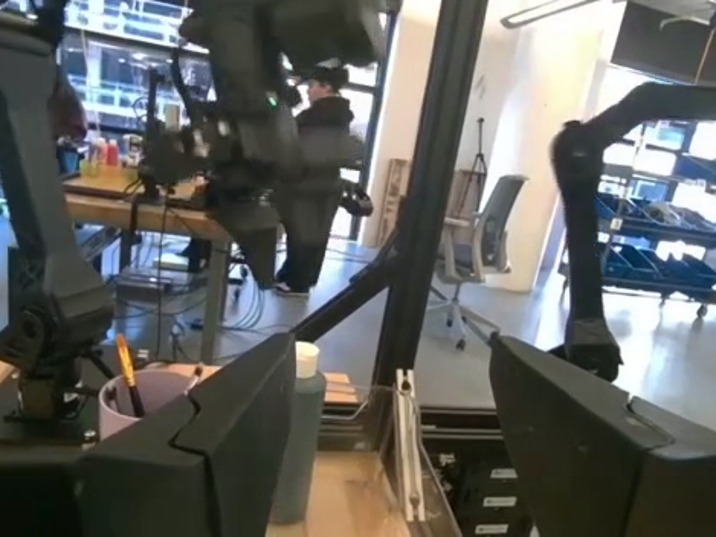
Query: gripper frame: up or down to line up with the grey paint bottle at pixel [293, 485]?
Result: down
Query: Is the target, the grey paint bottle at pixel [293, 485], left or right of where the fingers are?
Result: left
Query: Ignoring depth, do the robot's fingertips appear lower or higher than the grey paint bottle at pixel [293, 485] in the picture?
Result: higher
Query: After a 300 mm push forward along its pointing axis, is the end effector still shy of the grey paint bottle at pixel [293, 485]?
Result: no
